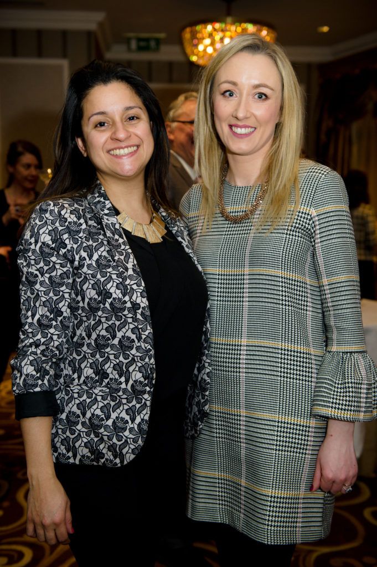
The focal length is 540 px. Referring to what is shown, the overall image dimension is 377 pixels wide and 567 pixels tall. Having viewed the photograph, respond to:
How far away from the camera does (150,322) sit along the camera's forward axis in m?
1.24

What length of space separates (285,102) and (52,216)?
0.67 m

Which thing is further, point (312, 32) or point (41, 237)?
point (312, 32)

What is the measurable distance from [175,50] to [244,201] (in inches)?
250

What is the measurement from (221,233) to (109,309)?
0.40m

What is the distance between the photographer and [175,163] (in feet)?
9.41

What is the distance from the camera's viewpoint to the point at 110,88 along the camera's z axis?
1394 millimetres

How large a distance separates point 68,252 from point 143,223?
0.32m

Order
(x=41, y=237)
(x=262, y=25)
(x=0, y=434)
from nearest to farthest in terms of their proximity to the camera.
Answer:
1. (x=41, y=237)
2. (x=0, y=434)
3. (x=262, y=25)

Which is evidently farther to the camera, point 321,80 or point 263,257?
point 321,80

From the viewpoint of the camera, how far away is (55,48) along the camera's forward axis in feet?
20.3

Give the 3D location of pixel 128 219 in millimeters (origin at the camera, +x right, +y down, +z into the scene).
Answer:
(-154, -164, 1395)

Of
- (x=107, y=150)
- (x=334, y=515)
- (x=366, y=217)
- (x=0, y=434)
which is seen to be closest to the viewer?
(x=107, y=150)

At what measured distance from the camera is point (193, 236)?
1.57 m

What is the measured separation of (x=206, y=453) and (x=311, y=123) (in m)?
6.86

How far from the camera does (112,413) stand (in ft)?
3.95

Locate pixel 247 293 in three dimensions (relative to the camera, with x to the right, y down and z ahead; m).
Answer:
(0.15, 0.03, 1.35)

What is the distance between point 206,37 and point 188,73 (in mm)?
3261

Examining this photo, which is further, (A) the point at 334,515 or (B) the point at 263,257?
(A) the point at 334,515

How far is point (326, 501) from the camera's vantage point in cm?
137

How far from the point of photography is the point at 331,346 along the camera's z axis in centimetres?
129

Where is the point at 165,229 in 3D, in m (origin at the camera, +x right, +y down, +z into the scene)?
(-0.06, -0.15, 1.50)

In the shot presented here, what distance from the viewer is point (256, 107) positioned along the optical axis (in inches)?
54.4
